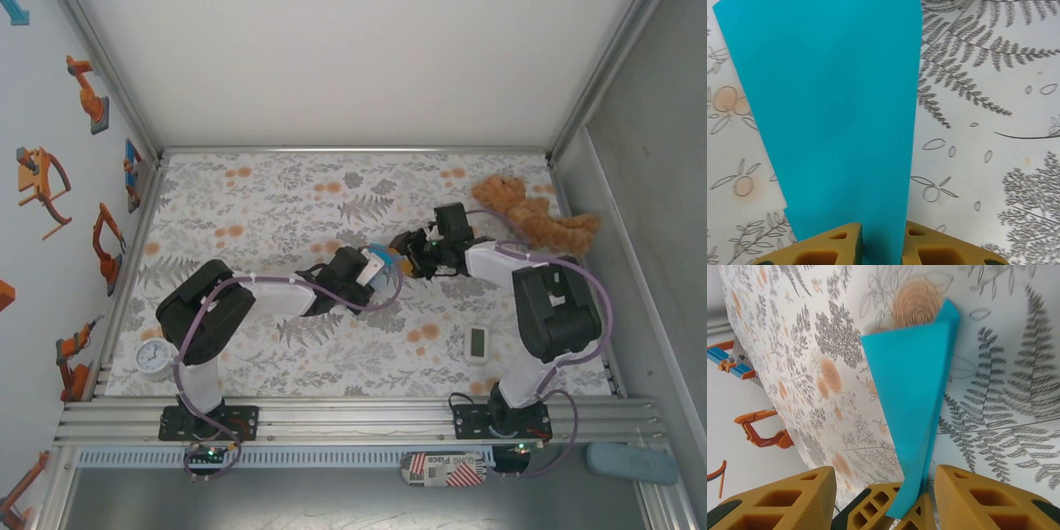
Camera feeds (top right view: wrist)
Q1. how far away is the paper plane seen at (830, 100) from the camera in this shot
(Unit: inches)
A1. 4.4 in.

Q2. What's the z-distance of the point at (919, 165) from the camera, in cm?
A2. 10.9 cm.

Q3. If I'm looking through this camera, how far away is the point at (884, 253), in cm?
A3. 8.2 cm.

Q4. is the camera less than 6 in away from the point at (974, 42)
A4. Yes.

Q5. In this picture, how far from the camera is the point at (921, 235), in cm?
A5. 7.8 cm.

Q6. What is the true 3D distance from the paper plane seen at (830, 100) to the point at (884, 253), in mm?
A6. 65 mm.

